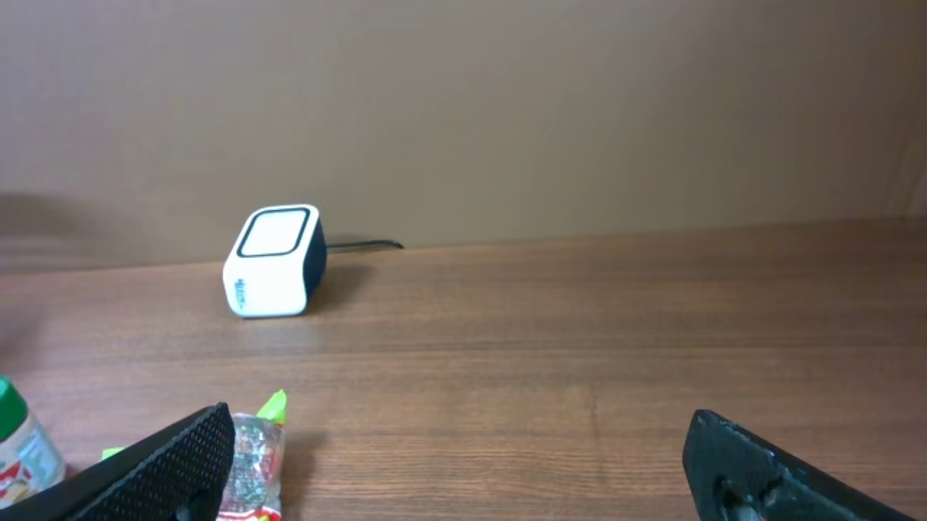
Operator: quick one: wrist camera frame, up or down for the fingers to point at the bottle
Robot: down
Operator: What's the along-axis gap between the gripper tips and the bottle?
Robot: 0.149 meters
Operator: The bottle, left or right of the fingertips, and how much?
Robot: left by 0.280 meters
